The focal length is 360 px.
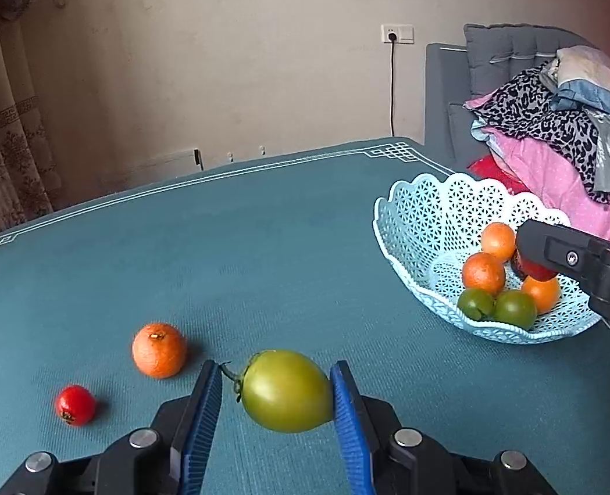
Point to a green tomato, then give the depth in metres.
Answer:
(286, 391), 0.102 metres

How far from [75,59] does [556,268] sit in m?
1.498

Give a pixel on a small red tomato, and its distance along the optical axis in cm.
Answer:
[75, 404], 18.4 cm

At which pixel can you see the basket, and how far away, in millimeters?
(440, 204), 347 millimeters

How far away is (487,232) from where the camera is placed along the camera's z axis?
0.315 m

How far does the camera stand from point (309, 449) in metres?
0.189

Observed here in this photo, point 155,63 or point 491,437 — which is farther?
point 155,63

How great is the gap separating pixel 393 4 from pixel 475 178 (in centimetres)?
135.8

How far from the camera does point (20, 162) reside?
0.803 m

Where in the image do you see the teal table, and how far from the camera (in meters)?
(219, 250), 0.352 meters

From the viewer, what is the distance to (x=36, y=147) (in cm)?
103.2

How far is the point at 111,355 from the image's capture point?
9.50 inches

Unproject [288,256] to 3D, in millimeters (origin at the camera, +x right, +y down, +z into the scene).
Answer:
(-16, 8, 340)

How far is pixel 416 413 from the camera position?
0.671ft

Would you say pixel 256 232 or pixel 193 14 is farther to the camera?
pixel 193 14

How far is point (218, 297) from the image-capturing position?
29.7cm

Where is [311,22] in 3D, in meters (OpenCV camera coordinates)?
(0.050, -0.945, 1.288)

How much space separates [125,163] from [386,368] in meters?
1.407

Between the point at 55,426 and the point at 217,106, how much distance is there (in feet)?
4.485

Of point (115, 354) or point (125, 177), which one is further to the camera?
point (125, 177)

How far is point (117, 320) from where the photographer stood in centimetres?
27.2
